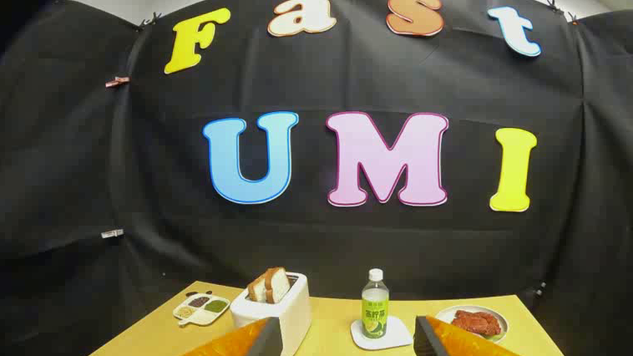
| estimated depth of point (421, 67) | 0.756 metres |
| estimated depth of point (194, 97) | 0.937 metres |
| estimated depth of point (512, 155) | 0.706 metres |
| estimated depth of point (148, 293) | 0.952 metres |
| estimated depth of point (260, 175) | 0.890 metres |
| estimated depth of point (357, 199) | 0.824 metres |
